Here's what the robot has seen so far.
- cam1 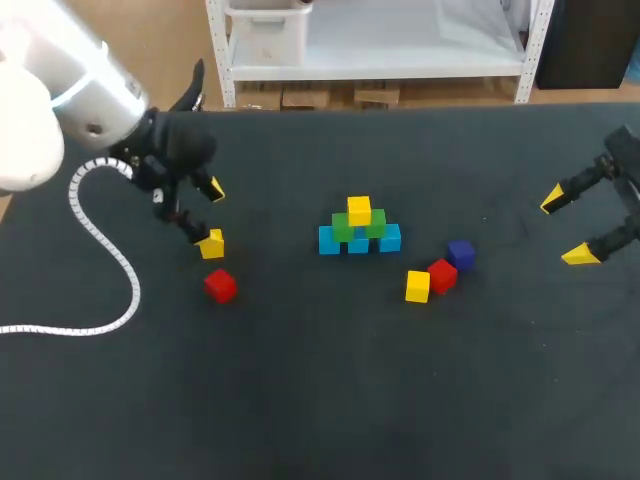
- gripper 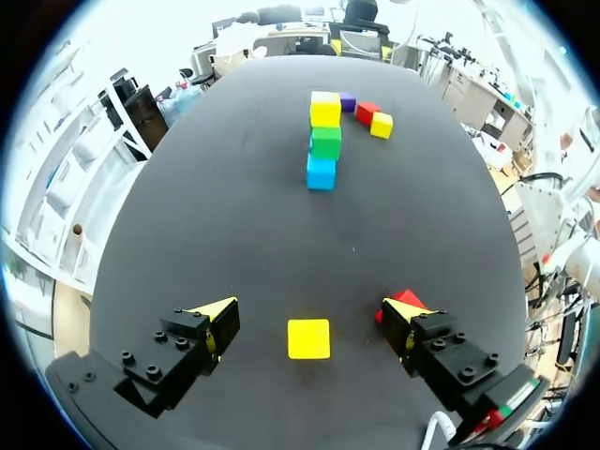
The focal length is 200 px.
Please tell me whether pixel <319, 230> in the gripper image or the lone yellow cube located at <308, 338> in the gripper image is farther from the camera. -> pixel <319, 230> in the gripper image
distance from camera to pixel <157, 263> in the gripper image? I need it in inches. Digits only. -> 7.2
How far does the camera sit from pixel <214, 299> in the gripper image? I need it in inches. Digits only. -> 6.7
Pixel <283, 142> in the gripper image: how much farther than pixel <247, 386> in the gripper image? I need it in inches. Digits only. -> 5.5
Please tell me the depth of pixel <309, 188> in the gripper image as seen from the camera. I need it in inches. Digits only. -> 8.9
